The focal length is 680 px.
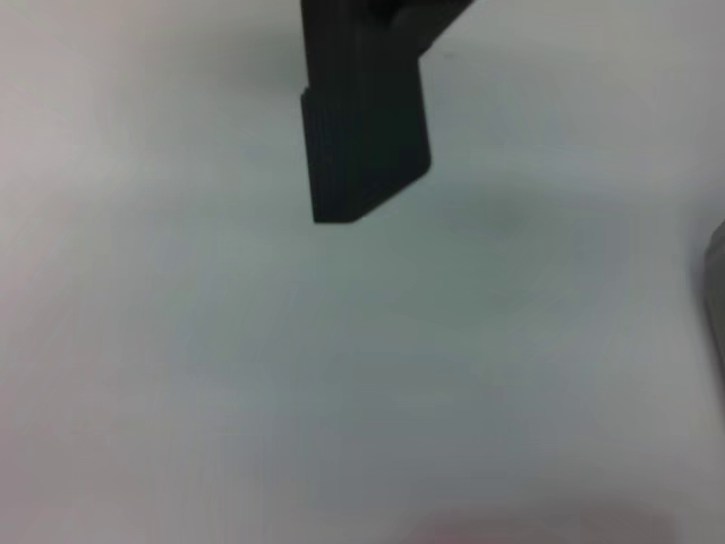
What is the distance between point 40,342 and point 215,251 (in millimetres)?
60

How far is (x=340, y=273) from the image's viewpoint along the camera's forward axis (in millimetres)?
235

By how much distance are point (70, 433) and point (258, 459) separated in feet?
0.176

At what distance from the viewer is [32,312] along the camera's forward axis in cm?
21.2

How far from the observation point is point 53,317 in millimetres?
213

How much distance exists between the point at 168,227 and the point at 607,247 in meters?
0.158

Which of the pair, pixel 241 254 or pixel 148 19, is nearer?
pixel 241 254

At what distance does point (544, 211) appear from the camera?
26.0 centimetres

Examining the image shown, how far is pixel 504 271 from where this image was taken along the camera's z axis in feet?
0.802

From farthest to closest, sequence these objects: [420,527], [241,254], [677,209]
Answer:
[677,209] > [241,254] > [420,527]

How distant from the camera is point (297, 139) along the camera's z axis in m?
0.258

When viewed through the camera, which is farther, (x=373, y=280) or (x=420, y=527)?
(x=373, y=280)

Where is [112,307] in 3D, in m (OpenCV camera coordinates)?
(-0.081, 0.010, 0.217)

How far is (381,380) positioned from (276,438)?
3.7 cm

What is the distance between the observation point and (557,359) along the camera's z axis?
231 millimetres

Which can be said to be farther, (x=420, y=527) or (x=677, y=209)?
(x=677, y=209)

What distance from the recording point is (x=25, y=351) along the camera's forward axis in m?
0.207

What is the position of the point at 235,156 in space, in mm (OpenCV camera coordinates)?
(-49, -43, 250)

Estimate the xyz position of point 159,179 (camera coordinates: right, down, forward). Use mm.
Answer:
(-73, -33, 241)

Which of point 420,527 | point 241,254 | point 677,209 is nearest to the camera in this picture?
point 420,527

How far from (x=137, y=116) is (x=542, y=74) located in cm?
16.6

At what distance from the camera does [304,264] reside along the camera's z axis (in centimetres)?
23.4

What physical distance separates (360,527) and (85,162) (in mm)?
153
